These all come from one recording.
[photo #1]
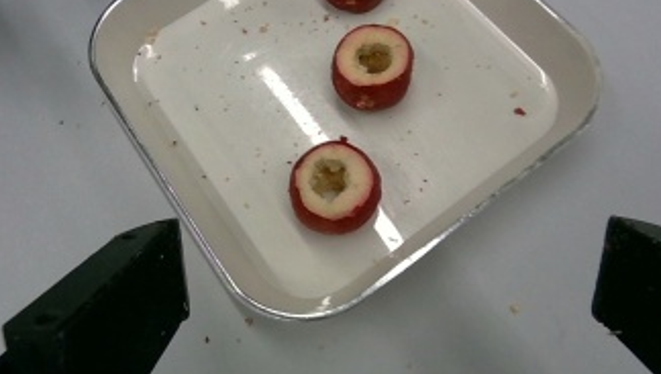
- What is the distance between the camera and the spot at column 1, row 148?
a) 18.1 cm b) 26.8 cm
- a
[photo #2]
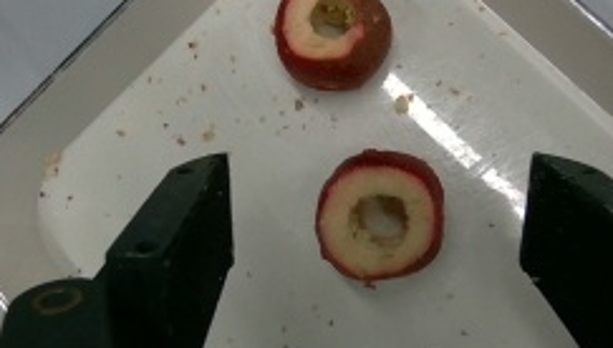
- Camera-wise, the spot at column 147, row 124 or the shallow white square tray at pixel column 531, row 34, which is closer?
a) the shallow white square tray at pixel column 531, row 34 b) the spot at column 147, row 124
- a
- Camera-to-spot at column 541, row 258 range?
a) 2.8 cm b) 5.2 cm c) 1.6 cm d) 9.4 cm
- d
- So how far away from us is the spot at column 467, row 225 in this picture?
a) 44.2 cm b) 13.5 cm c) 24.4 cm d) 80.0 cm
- b
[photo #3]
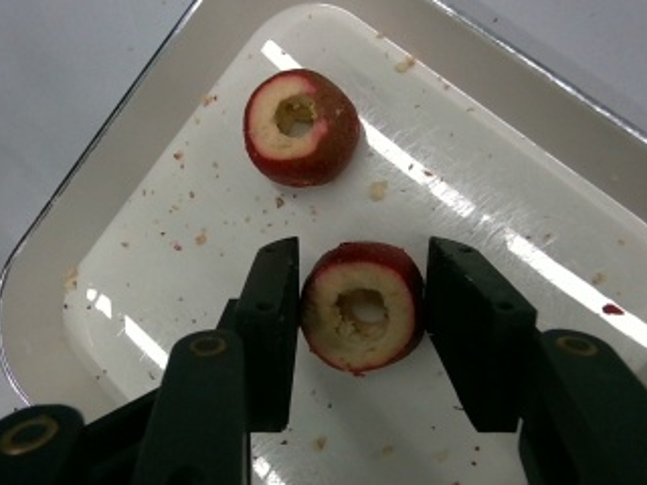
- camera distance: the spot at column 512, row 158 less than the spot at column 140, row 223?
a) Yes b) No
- a
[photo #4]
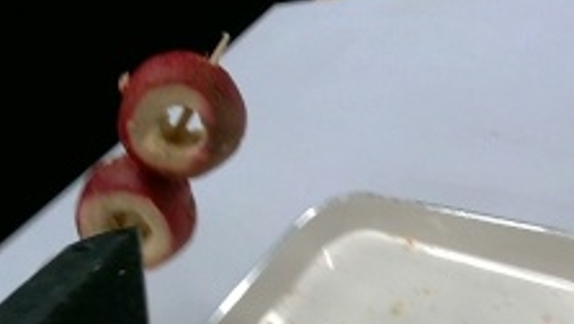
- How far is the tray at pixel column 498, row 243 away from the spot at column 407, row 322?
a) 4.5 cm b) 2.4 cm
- a
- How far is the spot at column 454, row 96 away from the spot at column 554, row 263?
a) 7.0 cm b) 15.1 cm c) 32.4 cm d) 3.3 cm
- b
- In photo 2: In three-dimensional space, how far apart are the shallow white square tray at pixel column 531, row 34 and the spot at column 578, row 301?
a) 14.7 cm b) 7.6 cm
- b
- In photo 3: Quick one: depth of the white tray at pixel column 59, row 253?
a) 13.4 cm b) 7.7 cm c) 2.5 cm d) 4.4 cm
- a
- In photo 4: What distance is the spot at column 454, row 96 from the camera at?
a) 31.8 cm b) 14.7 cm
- a
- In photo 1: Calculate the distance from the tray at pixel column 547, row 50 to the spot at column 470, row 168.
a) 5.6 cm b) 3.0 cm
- a
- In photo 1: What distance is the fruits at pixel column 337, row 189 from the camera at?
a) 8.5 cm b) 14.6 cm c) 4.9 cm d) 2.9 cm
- b
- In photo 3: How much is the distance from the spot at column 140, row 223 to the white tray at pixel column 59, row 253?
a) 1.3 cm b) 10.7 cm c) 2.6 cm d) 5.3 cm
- c
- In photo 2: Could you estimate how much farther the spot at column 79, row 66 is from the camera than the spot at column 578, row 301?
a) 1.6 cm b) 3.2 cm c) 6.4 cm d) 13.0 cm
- c
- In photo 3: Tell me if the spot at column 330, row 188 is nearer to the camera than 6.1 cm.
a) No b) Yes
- a
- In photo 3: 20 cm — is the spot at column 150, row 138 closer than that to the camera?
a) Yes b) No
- a
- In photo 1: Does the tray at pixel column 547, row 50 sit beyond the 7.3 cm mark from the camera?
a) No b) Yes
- b
